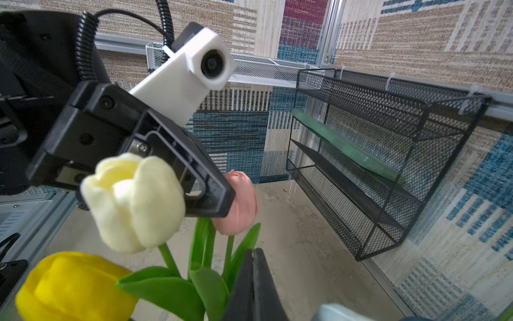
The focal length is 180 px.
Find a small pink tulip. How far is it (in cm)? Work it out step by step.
Position in the image: (239, 218)
Edges: (229, 235), (245, 174)
Span in the image = √((245 - 229)² + (235 - 174)²) = 63 px
Real span ≈ 3.8 cm
Distance = focal length · real span / span in the image = 180 · 3.8 / 63 = 10.9 cm
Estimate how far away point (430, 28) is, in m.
0.332
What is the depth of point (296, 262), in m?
0.436
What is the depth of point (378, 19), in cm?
42.2
